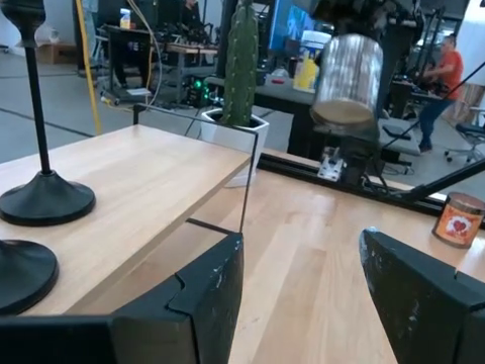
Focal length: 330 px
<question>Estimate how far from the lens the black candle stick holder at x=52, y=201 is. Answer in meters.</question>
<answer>0.258 m</answer>
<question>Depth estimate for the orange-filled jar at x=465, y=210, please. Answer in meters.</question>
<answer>0.626 m</answer>
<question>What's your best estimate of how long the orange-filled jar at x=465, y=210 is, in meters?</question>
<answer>0.105 m</answer>
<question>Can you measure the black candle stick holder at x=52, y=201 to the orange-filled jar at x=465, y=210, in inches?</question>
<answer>26.1 in</answer>
